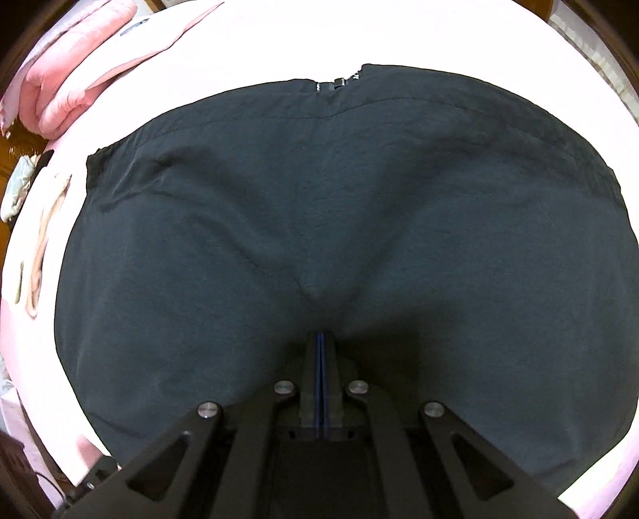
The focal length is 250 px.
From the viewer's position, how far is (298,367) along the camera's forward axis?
0.095m

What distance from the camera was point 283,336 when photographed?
4.70 inches

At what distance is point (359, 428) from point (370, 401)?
0.010 metres

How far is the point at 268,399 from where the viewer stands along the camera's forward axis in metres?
0.073

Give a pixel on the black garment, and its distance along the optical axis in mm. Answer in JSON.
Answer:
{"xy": [340, 224], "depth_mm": 120}

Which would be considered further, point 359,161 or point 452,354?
point 359,161

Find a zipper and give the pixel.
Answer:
(338, 83)

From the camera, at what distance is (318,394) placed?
77 mm

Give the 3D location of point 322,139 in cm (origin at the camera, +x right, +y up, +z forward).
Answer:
(0.1, 8.2, 13.4)

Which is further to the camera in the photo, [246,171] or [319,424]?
[246,171]

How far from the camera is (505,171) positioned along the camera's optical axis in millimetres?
105

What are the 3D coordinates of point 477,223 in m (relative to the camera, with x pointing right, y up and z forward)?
(0.082, 0.026, 0.107)

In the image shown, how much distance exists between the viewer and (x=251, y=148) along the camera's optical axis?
140 millimetres

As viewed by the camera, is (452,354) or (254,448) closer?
(254,448)

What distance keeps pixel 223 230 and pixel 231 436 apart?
112 mm

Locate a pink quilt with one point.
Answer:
[63, 74]

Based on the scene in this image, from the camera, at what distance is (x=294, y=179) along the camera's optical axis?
134 mm

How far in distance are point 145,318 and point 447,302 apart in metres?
0.181

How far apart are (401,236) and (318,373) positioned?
2.94 inches

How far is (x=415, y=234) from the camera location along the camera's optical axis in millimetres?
114
